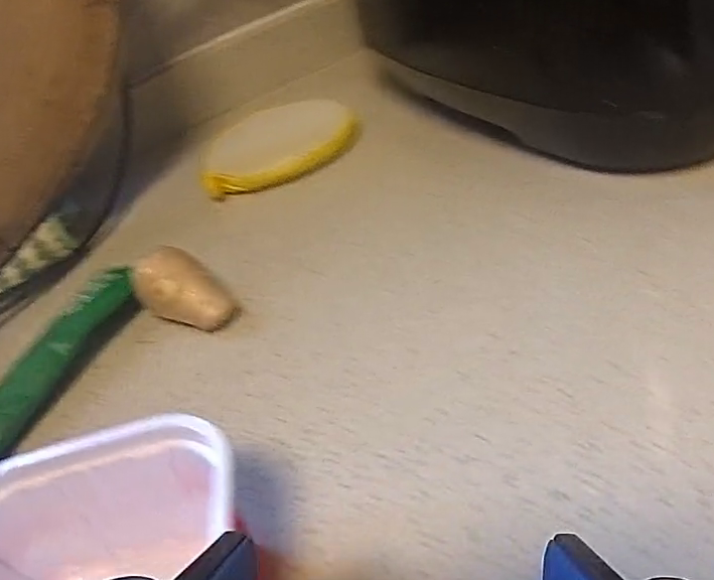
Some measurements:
(1) Which is closer: point (517, 290), point (29, 74)?
Solution: point (517, 290)
(2) Need depth of point (267, 505) from the camera. Use cm.
Solution: 27.8
(3) Estimate the camera's range to point (590, 267). Use cm.
Solution: 33.3
(4) does point (514, 155) exceed 100 cm in distance from the camera
True or false?
Solution: false
(5) Distance of point (455, 295) from the lens? Use cm.
Solution: 34.5
(6) Give the depth of point (246, 456) relative to the camera. Use cm.
Solution: 30.2
(7) How long would a straight line from point (455, 295) to point (246, 456) be? Use cm.
Solution: 12.0
